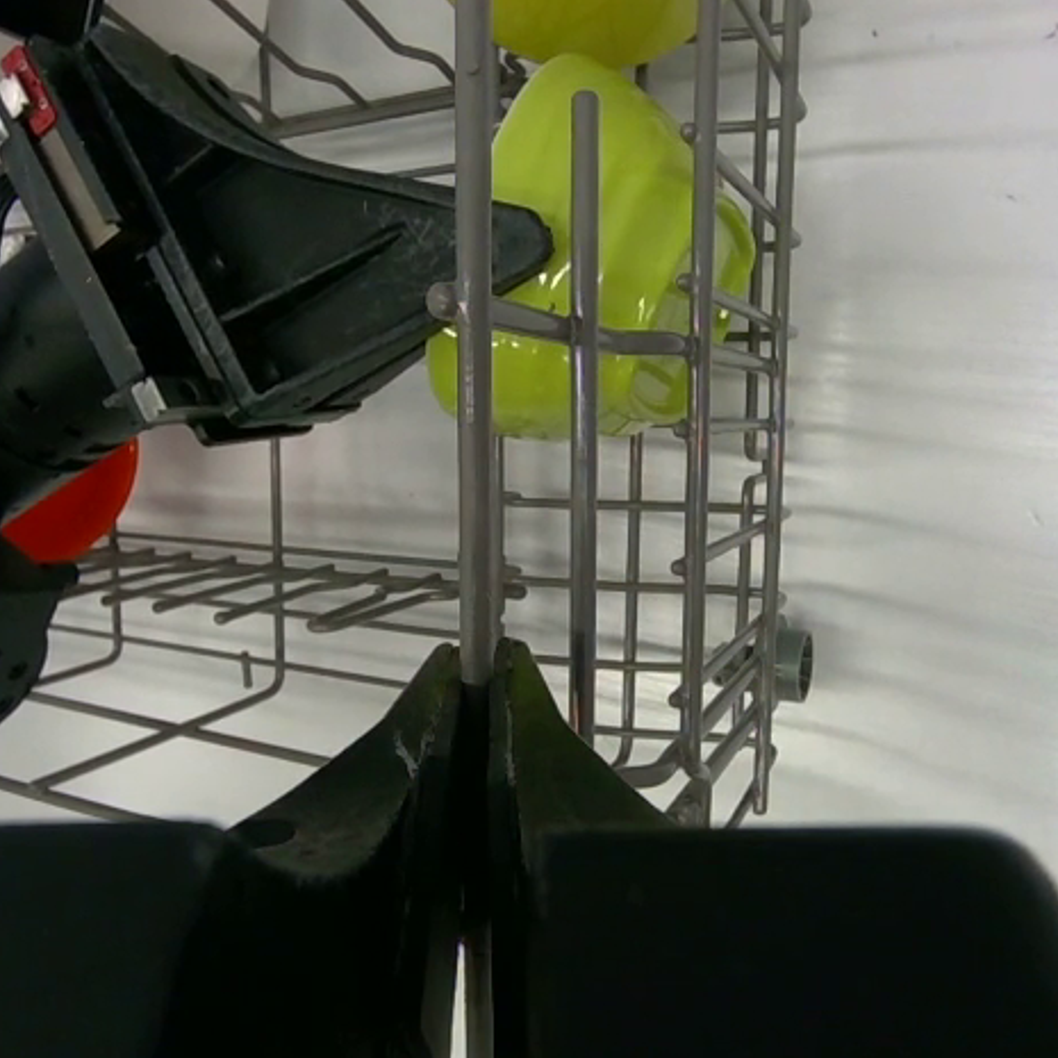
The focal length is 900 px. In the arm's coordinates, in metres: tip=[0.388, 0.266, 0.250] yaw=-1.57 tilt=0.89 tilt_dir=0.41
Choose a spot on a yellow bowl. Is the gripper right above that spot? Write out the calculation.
Yellow bowl: at (645, 201)
Where the gripper would land: (749, 553)
Gap right in the picture ≈ 0.004 m
Gap up in the picture ≈ 0.091 m
Picture right, in the arm's axes = (cos(yaw), sin(yaw)) = (cos(-1.57), sin(-1.57)) = (0.001, -1.000)
Picture up, in the arm's axes = (-sin(yaw), cos(yaw)) = (1.000, 0.001)
Move = gap right × picture right + gap up × picture up = 0.004 × (0.001, -1.000) + 0.091 × (1.000, 0.001) = (0.091, -0.004) m
Goal = tip + move = (0.388, 0.266) + (0.091, -0.004) = (0.479, 0.262) m
Distance to move = √(0.091² + (-0.004)²) = 0.091 m
Lined up (within 0.02 m)? 0.091 ≥ 0.02, so no
